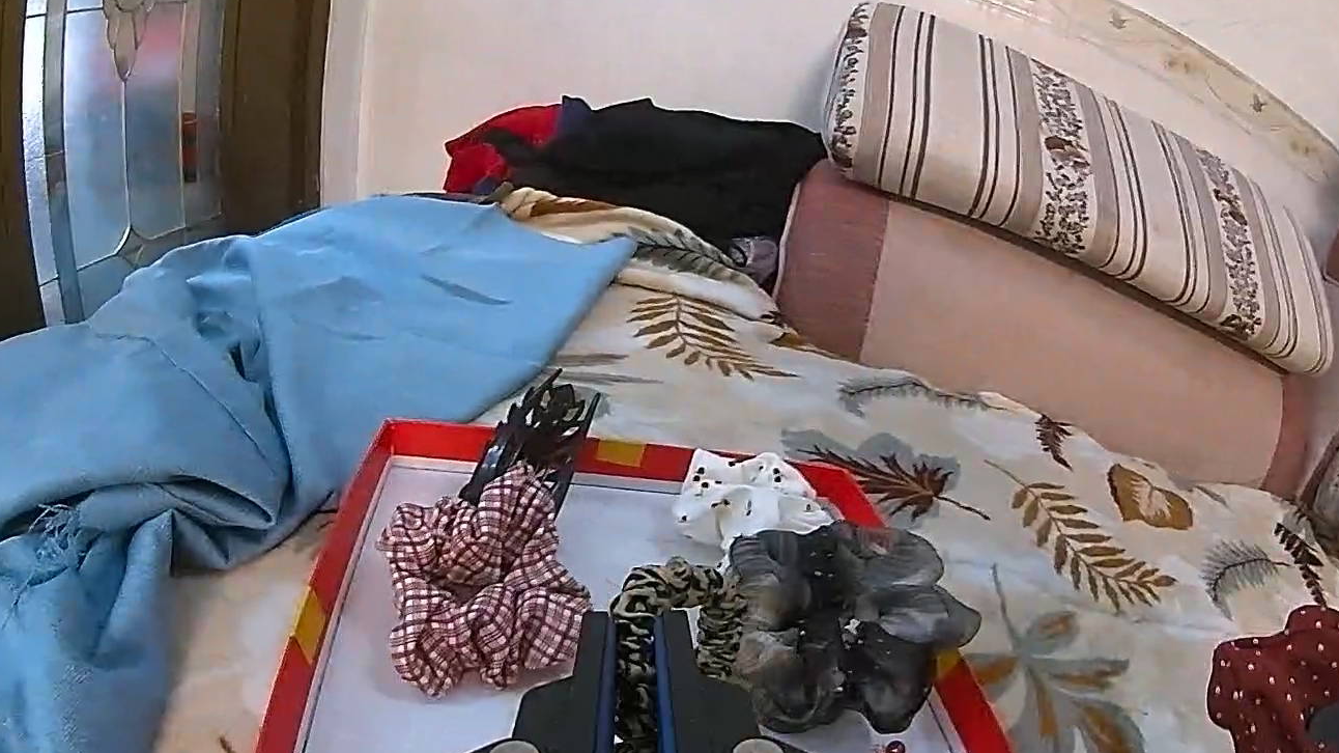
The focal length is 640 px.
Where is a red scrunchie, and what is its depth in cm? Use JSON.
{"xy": [487, 602], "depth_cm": 21.4}
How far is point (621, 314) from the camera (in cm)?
56.3
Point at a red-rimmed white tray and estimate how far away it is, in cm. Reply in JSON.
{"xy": [343, 728], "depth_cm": 19.6}
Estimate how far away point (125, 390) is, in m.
0.248
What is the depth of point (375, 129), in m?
1.017
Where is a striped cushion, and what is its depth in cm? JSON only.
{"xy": [937, 114], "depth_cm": 53.6}
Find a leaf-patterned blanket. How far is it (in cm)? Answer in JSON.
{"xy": [1109, 574], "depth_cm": 36.7}
